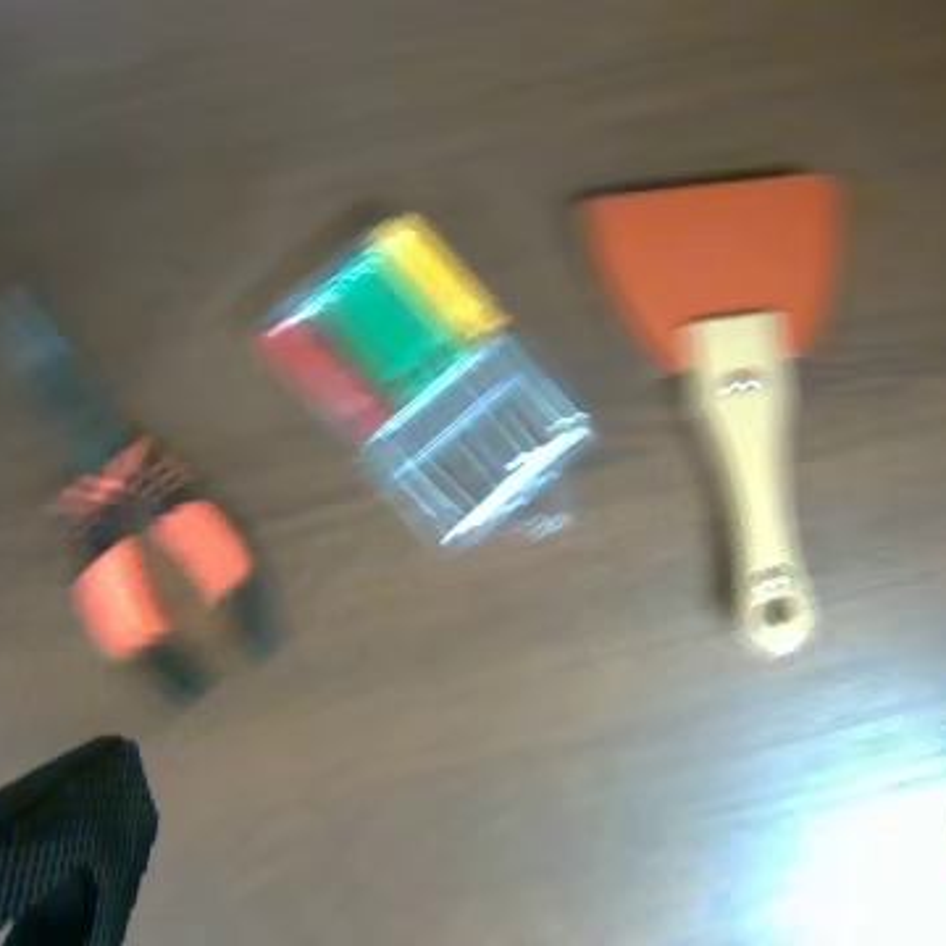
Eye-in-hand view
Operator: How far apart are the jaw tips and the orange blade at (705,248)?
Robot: Around 27.1 centimetres
